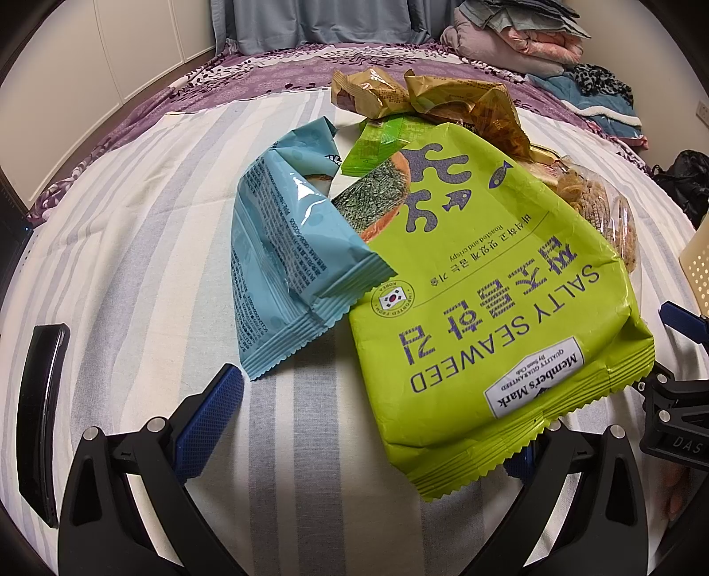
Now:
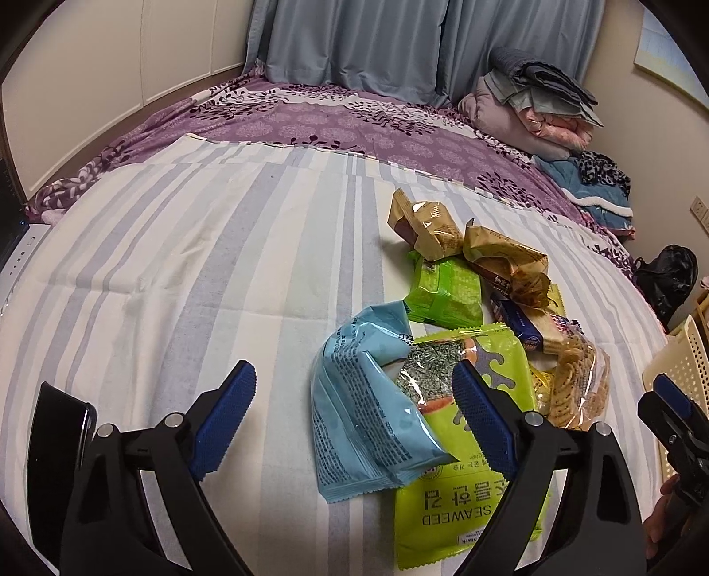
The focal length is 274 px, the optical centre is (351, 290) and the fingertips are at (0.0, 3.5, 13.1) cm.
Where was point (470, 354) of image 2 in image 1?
[399, 162]
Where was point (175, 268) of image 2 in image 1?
[137, 191]
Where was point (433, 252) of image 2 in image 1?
[373, 107]
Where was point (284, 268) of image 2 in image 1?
[233, 165]
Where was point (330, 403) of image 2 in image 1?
[243, 231]
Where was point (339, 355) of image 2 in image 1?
[249, 168]
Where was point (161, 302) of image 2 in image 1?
[121, 217]
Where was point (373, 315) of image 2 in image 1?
[296, 139]
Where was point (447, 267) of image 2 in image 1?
[397, 123]
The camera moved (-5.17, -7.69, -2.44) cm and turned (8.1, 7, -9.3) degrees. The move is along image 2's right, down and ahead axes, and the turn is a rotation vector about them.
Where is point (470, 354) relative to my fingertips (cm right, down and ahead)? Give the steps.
Match in image 1: (399, 162)
Lens distortion: too large to triangulate
Depth by eye ≈ 14.7 cm
Right of the camera ≈ 7.0 cm
Down from the camera ≈ 3.8 cm
Offset = (right, down, depth) − fingertips = (7.0, 3.8, 14.7) − (0.0, 3.5, 13.1) = (7.0, 0.3, 1.6) cm
Between the fingers? no
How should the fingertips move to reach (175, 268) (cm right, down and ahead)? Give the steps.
Match in image 1: (137, 191)
Lens distortion: too large to triangulate
Depth by eye ≈ 19.7 cm
Right of the camera ≈ -15.0 cm
Down from the camera ≈ -1.9 cm
Offset = (right, down, depth) − fingertips = (-15.0, -1.9, 19.7) − (0.0, 3.5, 13.1) = (-15.0, -5.4, 6.6) cm
Between the fingers? no
